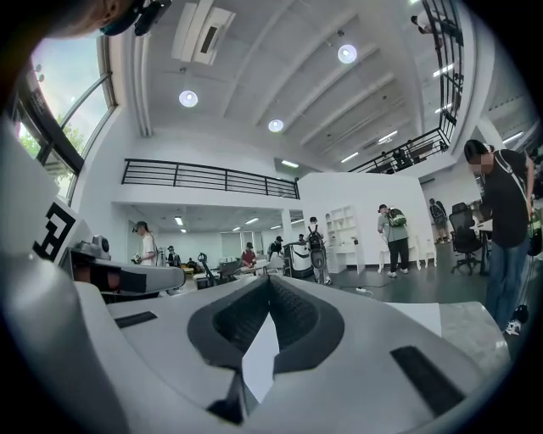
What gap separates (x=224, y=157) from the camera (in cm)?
342.9

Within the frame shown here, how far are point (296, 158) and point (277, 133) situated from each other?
1.259 meters

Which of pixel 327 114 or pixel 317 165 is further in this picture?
pixel 317 165

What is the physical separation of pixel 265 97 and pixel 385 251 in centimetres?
522.3

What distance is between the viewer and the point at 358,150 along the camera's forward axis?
16.447 ft

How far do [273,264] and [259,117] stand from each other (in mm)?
4536

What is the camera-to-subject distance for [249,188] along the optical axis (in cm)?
369.7

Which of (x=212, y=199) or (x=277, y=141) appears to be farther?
(x=277, y=141)

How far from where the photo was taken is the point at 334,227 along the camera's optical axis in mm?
3259

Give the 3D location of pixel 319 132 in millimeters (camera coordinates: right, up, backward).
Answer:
(1938, 3356, -4539)

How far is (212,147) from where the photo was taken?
326.4 cm

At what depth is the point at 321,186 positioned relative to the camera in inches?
145.29

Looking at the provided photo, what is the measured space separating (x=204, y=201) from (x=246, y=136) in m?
2.742

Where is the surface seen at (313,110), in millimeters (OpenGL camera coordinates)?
(1457, 3658, -3651)

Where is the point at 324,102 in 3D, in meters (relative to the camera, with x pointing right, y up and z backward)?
(1.768, 3.793, -3.303)

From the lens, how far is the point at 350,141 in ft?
15.738

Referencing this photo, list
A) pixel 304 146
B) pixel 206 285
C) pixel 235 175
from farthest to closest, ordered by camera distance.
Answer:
pixel 304 146 > pixel 235 175 > pixel 206 285

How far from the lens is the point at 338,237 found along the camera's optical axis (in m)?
3.145

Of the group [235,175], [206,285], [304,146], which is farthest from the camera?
[304,146]

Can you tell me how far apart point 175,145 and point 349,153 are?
7091 mm

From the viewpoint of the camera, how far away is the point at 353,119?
12.494 ft

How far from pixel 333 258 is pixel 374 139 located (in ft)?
18.289

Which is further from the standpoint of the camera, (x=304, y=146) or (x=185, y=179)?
(x=304, y=146)
